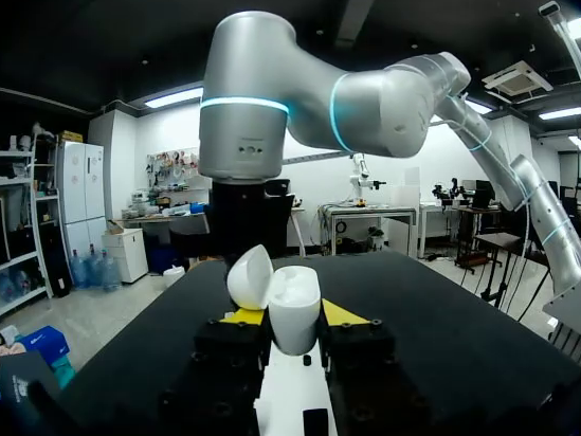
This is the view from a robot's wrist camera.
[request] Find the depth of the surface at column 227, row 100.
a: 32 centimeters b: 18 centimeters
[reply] b
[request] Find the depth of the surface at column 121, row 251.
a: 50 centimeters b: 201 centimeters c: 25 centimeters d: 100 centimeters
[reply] b
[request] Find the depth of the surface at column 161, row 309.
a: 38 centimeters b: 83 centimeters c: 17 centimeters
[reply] a
